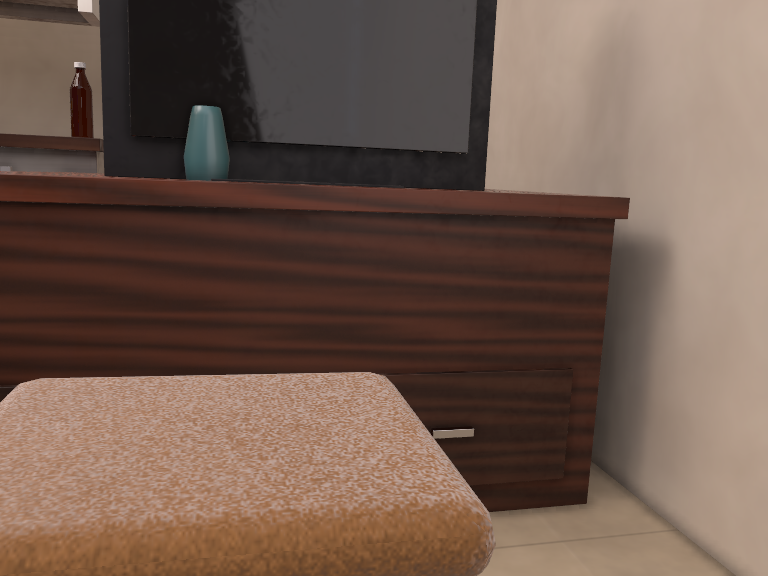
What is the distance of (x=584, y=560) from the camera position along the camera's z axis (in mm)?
1387

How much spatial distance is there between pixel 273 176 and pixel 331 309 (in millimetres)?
360

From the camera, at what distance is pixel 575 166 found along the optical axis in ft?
6.49

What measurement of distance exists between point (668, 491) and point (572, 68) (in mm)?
1252

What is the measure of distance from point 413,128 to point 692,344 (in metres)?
0.82

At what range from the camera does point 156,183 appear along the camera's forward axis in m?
1.25

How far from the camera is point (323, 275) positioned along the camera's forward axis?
1377 millimetres

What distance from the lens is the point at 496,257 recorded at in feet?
4.80

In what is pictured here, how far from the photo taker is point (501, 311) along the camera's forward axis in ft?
4.88

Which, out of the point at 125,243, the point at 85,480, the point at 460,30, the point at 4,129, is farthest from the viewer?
the point at 4,129

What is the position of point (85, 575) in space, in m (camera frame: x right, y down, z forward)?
(-0.195, 0.187, 0.421)

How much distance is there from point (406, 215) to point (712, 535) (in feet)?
3.18

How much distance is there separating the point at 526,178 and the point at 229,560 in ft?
6.70

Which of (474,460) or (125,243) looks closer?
(125,243)

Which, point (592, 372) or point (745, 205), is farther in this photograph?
point (592, 372)

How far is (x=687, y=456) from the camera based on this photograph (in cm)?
149.4

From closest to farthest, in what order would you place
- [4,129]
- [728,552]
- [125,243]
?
[125,243], [728,552], [4,129]

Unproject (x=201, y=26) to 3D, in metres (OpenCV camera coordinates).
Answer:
(-0.395, -0.567, 1.399)

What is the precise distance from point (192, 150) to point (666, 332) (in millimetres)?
1186

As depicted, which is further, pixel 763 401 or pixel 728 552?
pixel 728 552

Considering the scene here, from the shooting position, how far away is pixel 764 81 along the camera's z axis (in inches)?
50.42

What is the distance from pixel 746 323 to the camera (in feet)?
4.35

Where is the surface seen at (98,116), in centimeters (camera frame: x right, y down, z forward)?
(-150.1, -90.2, 339.6)
